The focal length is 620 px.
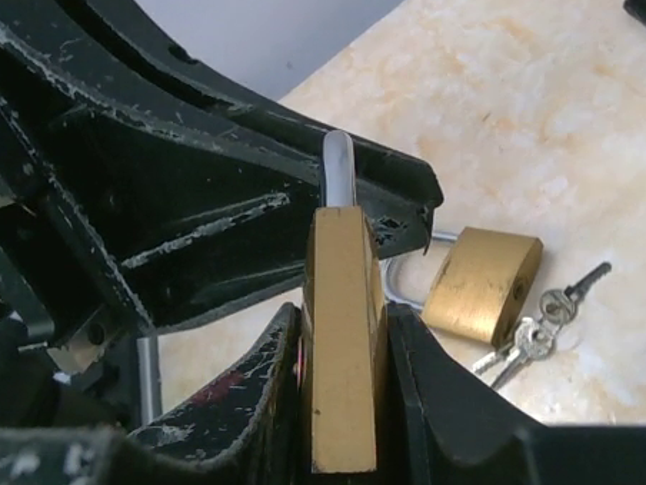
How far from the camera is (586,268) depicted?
0.32 m

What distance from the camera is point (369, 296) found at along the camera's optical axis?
99 mm

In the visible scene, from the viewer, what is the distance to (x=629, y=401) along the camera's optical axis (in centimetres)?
27.3

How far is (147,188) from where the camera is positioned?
0.540ft

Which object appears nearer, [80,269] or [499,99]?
[80,269]

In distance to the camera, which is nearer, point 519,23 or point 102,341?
point 102,341

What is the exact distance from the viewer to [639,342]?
28.3 cm

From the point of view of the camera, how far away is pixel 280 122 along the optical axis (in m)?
0.16

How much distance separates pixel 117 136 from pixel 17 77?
0.082 feet

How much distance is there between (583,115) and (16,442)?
396 millimetres

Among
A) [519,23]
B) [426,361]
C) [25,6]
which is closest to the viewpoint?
[426,361]

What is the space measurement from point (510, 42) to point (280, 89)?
0.28 m

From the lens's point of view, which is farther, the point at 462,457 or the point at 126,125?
the point at 126,125

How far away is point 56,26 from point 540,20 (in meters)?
0.39

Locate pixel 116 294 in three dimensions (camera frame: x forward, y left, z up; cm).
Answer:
(16.6, 5.3, -1.3)

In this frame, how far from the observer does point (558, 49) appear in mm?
421

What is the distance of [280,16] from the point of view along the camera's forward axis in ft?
2.02

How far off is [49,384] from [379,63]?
363mm

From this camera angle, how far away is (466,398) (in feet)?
0.28

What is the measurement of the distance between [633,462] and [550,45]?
0.45 m

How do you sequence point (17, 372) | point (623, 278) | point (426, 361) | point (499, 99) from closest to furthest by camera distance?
point (426, 361) < point (623, 278) < point (17, 372) < point (499, 99)

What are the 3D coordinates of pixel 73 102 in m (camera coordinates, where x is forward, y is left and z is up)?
(0.152, 0.059, 0.034)

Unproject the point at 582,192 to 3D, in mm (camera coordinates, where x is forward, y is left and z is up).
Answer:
(347, -151, 29)
